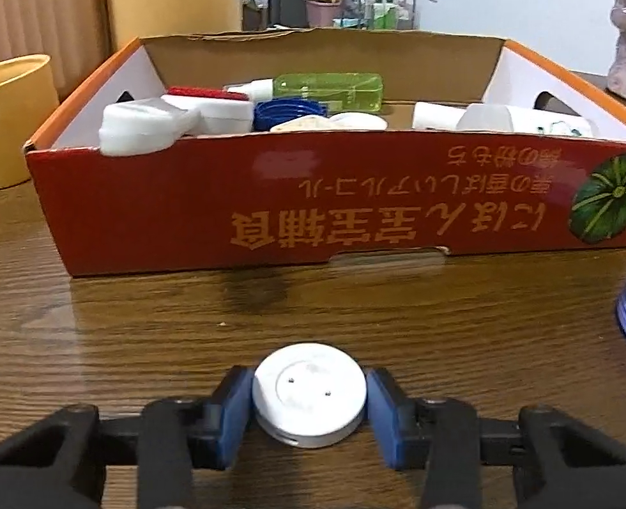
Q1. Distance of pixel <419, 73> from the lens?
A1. 39.8 cm

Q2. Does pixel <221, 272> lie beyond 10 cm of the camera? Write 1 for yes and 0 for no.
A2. 1

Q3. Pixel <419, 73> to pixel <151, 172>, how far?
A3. 29.5 cm

